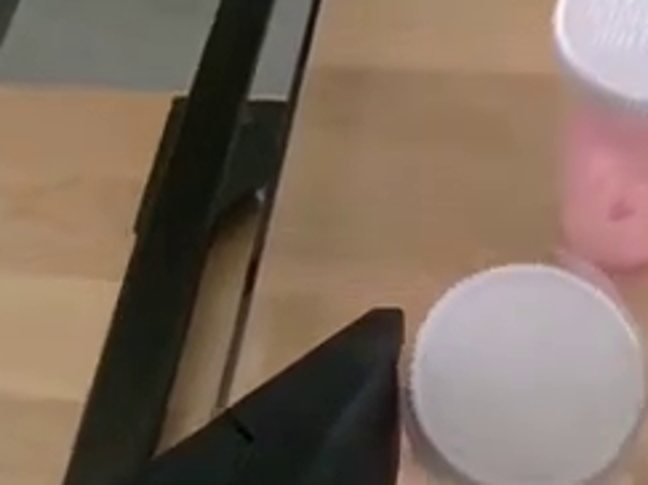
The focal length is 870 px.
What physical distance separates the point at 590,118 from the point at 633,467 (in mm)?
66

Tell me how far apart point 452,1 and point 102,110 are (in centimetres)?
23.6

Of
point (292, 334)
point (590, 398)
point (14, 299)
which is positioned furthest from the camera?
point (14, 299)

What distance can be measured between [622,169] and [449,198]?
0.173 feet

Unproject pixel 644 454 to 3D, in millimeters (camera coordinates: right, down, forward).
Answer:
(57, 38, 148)

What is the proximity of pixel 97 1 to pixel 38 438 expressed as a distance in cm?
142.3

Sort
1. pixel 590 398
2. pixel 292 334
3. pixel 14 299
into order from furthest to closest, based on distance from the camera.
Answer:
pixel 14 299 > pixel 292 334 > pixel 590 398

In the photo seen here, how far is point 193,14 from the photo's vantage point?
1570 mm

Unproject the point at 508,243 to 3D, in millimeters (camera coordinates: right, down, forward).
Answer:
(37, 0, 171)

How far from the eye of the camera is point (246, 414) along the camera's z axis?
7.9 centimetres

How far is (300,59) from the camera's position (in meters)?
0.20

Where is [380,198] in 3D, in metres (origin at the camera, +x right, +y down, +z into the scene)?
(0.012, -0.009, 0.182)

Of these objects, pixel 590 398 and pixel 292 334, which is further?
pixel 292 334

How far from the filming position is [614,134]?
120mm

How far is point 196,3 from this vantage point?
5.182ft

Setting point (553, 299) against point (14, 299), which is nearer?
point (553, 299)

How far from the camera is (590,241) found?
159 millimetres

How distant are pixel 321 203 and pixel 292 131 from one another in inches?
0.82

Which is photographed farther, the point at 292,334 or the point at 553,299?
the point at 292,334

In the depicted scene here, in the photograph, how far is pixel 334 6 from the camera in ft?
0.68

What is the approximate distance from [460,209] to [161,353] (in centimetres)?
6.9

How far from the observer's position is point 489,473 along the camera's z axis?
0.304 feet

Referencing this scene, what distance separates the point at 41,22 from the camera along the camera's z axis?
163.4cm
